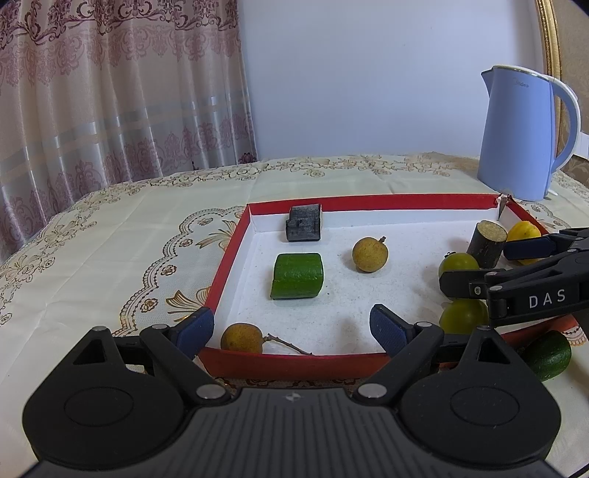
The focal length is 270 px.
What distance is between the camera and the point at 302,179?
442 mm

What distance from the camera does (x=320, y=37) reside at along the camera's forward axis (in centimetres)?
89.1

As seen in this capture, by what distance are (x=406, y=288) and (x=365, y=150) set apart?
3.330ft

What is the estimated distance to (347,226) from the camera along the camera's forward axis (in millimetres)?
296

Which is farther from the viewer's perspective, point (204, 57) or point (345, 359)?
point (204, 57)

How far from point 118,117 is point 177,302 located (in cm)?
82.7

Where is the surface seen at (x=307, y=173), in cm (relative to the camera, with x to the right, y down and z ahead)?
(2.6, -12.2, 46.6)

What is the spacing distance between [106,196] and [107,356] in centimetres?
57.3

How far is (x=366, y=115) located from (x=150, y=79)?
0.837 m

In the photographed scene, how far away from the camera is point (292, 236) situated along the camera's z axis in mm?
269

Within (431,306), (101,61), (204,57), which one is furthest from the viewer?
(204,57)

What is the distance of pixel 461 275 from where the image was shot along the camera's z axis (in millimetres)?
161

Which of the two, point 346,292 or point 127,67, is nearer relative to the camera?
point 346,292

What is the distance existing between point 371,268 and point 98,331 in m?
0.197

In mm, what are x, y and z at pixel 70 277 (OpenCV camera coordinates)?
(-277, 41, 258)

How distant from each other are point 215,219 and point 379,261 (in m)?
0.220

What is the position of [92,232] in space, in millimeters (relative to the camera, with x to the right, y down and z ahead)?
(-323, -19, 360)

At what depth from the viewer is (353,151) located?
1123 millimetres

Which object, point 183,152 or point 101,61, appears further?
point 183,152

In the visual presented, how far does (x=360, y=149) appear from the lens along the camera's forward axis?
110.5cm

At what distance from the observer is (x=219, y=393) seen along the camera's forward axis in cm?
5.9

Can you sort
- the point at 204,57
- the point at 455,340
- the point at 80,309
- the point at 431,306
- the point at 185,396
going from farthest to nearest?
the point at 204,57
the point at 80,309
the point at 431,306
the point at 455,340
the point at 185,396

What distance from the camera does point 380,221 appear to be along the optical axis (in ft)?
0.961
